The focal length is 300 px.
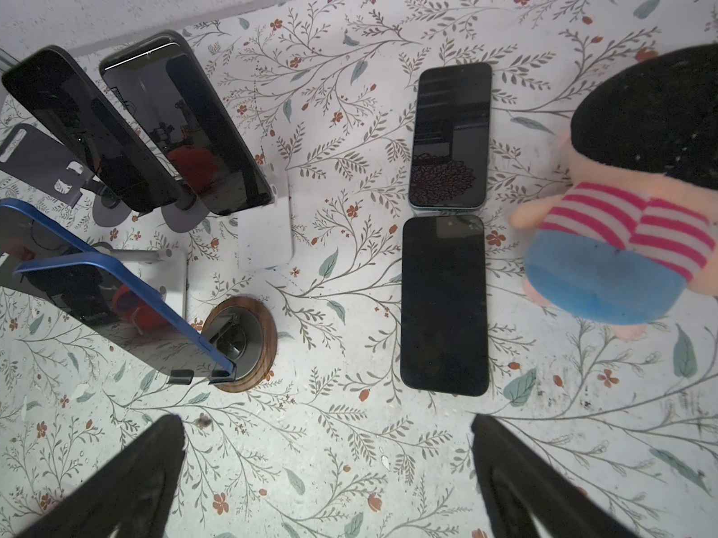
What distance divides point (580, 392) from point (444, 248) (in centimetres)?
14.5

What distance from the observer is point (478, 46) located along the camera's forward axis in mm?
328

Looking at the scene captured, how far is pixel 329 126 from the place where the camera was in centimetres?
34.7

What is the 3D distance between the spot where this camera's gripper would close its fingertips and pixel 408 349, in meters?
0.190

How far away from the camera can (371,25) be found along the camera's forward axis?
0.364m

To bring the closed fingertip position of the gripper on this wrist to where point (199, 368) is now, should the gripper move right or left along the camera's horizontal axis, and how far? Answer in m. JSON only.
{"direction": "left", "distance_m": 0.123}

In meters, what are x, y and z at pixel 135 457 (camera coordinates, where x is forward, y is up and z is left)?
(0.069, -0.043, 0.055)

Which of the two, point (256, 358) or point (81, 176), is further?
point (81, 176)

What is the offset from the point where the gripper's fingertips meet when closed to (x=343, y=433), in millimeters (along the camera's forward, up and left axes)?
(186, -93, 5)

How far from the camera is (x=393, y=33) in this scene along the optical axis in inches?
13.94

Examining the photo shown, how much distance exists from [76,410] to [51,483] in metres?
0.080

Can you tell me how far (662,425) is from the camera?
0.241 meters

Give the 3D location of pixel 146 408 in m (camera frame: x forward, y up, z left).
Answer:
(0.327, -0.150, 0.246)

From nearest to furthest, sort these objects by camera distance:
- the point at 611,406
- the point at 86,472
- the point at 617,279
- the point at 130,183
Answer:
the point at 617,279
the point at 611,406
the point at 130,183
the point at 86,472

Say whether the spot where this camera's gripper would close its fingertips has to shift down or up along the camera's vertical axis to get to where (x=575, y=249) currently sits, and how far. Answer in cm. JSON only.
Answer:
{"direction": "up", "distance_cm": 6.0}

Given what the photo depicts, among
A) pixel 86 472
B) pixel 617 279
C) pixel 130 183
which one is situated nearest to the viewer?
pixel 617 279

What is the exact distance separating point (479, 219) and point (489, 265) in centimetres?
4.0

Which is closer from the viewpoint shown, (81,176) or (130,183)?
(130,183)

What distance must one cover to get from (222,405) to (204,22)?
1.712 ft

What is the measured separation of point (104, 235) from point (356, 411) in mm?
413

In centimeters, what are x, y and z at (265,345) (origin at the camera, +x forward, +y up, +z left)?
(30.2, -7.3, 9.6)

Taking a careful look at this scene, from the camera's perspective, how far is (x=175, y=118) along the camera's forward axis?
0.221 m

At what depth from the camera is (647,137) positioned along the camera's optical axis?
199 millimetres

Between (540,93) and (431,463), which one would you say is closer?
(431,463)

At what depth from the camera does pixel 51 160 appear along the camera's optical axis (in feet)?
1.056

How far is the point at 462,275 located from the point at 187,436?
1.054ft

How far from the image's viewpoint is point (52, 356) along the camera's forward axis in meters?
0.371
